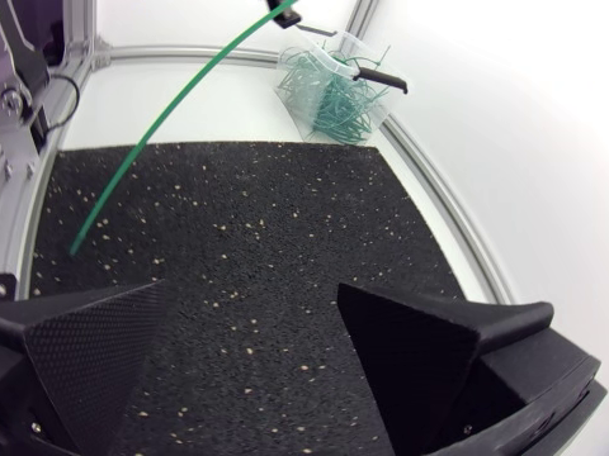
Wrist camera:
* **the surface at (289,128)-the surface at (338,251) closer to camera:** the surface at (338,251)
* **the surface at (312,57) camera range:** 418mm
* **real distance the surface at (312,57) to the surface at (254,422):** 507mm
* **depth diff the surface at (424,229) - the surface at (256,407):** 238mm
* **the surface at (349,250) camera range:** 387mm
